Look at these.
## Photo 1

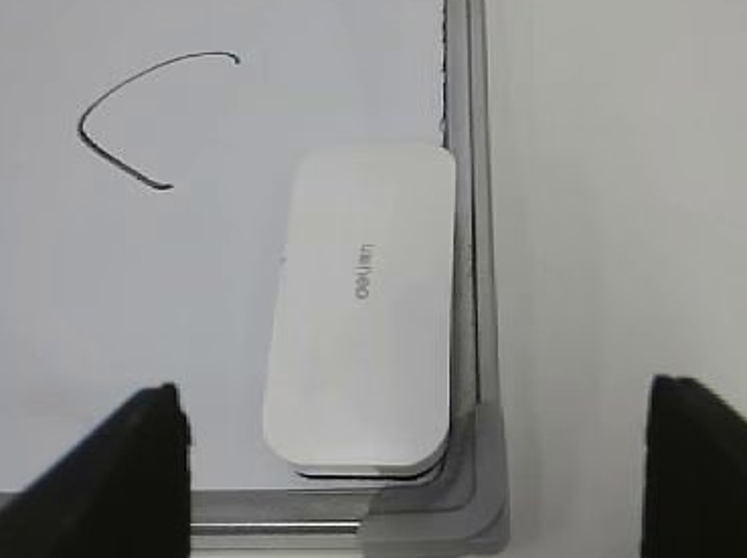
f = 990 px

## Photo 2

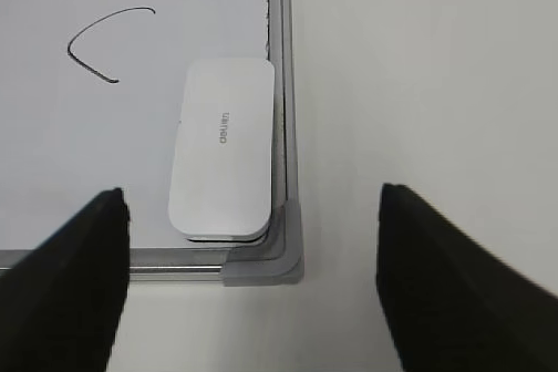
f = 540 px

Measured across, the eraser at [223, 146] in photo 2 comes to 63 millimeters.
